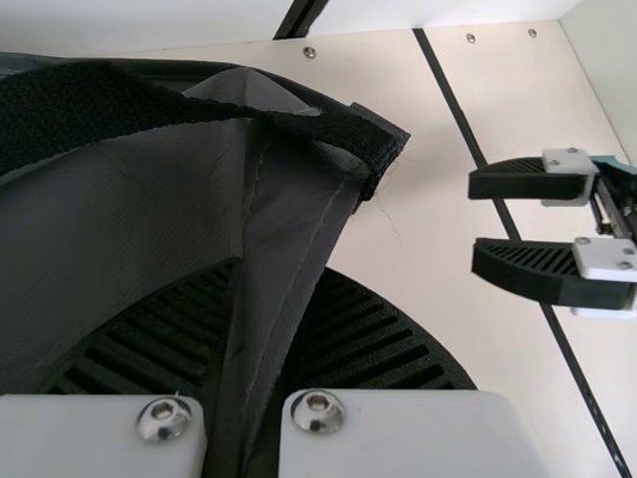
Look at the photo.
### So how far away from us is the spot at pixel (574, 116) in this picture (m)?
Maybe 0.675 m.

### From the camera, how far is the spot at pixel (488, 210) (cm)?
The camera is 53.7 cm from the spot at pixel (488, 210).

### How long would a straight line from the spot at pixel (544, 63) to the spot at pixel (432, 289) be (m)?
0.427 m or so.

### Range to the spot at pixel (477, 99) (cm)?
It's 58.7 cm away.

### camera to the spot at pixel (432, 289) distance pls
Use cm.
That's 47.1 cm.

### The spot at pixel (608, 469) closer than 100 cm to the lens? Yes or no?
Yes

